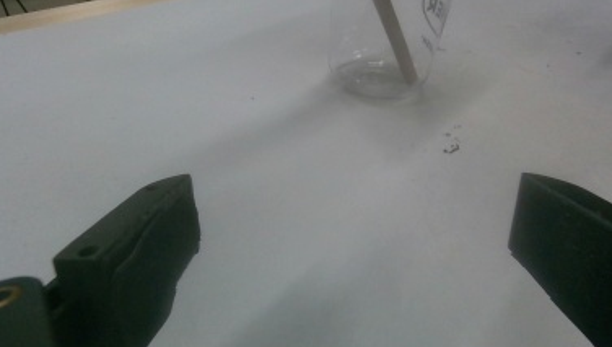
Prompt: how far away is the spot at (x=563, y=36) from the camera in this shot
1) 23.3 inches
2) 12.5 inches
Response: 2) 12.5 inches

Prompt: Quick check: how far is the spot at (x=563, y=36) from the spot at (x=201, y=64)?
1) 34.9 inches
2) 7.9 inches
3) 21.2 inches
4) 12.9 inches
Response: 4) 12.9 inches

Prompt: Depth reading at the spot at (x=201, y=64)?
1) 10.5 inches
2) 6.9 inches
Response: 1) 10.5 inches

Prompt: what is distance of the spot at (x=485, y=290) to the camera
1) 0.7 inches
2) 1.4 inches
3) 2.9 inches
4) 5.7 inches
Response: 4) 5.7 inches

